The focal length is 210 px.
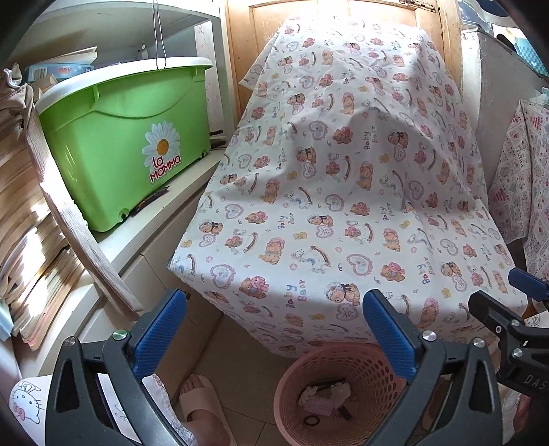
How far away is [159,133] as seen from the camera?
345 mm

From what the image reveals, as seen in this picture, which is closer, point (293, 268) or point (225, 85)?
point (293, 268)

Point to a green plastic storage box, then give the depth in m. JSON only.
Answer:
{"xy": [120, 154], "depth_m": 0.273}

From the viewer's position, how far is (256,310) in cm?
26.6

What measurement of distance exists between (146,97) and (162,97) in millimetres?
45

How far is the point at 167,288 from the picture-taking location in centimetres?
38.4

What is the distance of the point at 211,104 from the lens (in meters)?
0.564

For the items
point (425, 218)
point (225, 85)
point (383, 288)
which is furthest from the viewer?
point (225, 85)

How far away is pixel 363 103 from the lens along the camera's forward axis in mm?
277

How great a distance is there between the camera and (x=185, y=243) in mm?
295

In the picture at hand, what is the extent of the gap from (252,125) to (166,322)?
1.415ft

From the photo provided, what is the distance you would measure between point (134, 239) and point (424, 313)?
41.8 cm

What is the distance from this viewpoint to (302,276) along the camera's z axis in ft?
0.772

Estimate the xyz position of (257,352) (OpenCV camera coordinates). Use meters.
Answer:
(-0.045, 0.360, 0.540)

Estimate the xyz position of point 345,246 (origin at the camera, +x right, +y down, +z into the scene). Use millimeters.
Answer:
(94, 23, 265)

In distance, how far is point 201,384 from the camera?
43.5cm

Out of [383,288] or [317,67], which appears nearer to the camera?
[383,288]

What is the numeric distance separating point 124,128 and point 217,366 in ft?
2.062
